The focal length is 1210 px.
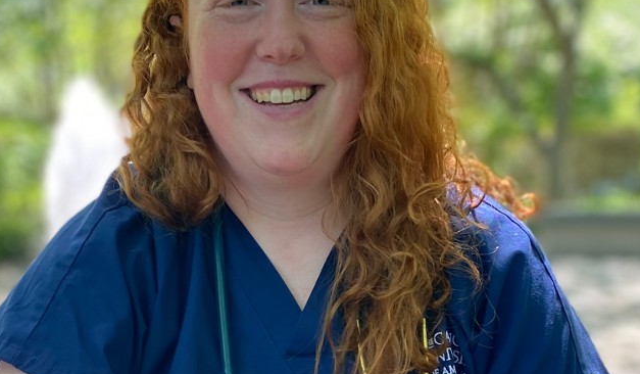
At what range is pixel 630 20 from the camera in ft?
106

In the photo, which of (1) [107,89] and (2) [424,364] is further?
(1) [107,89]

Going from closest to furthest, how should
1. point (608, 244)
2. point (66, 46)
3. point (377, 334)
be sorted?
1. point (377, 334)
2. point (608, 244)
3. point (66, 46)

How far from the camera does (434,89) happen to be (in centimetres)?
165

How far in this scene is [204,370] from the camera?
1.47 meters

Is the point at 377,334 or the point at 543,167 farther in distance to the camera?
the point at 543,167

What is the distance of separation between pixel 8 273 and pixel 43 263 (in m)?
12.5

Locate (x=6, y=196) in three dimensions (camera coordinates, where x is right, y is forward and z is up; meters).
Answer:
(-4.24, 16.30, -0.13)

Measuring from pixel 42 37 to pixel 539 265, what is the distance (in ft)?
41.0

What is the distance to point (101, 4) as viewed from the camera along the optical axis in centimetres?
1603

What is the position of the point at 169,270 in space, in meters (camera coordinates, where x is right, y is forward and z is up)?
(-0.19, 1.51, -0.10)

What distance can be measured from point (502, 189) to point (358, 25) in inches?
16.9

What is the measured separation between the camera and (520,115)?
14693 millimetres

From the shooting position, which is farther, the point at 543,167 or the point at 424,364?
the point at 543,167

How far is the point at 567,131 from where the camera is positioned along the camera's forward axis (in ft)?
47.1

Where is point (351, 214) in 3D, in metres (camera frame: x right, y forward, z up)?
(0.04, 1.59, -0.04)

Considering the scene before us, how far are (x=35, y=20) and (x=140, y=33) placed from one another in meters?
12.2

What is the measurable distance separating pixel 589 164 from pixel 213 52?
19627 millimetres

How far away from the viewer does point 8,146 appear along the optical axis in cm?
1703

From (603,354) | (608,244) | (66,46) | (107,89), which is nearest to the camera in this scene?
(603,354)

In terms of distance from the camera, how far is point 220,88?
156 cm

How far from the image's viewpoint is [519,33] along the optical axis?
2031 centimetres

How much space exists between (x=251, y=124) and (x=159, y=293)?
248 millimetres
